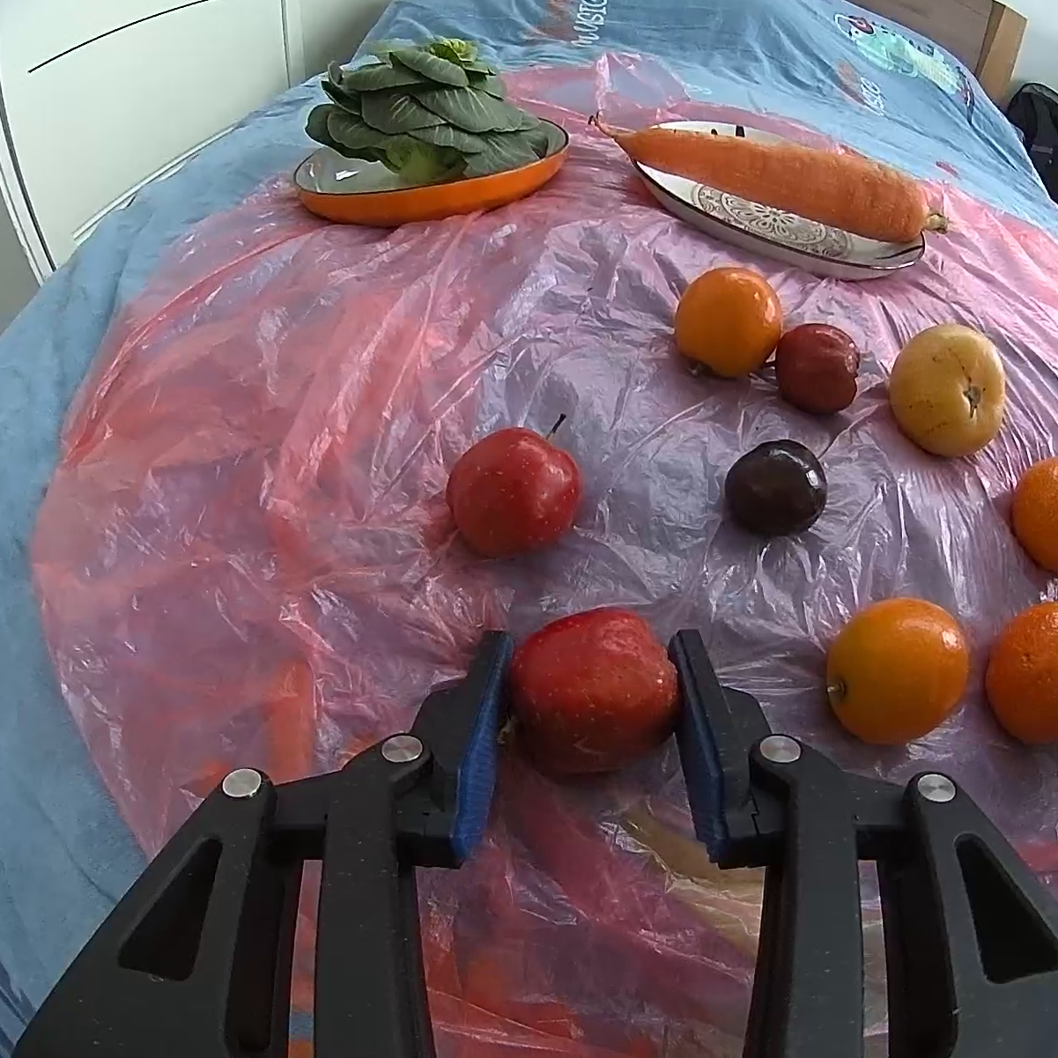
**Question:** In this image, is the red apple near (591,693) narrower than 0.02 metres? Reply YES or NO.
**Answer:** NO.

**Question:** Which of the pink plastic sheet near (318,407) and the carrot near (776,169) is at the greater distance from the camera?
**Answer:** The carrot.

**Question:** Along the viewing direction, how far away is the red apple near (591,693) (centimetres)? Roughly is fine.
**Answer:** About 9 centimetres.

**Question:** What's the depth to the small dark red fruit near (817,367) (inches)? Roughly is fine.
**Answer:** About 7 inches.

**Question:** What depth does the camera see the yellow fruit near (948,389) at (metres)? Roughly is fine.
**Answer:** About 0.16 metres.

